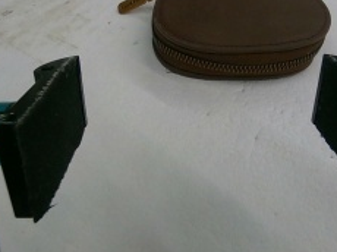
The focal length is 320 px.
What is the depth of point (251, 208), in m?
0.141
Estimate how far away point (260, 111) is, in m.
0.177
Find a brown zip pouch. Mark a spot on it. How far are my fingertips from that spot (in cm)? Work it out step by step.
Where the fingertips would meet: at (199, 110), depth ≈ 11.2 cm
Brown zip pouch: at (240, 24), depth ≈ 18.5 cm
Forward = object depth - fingertip depth = 18.5 - 11.2 = 7.3 cm
Right of the fingertips ≈ 3.0 cm
Down from the fingertips ≈ -4.6 cm
Total distance = √(forward² + right² + down²) = √(7.3² + 3.0² + (-4.6)²) = 9.1 cm
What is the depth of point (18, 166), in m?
0.072
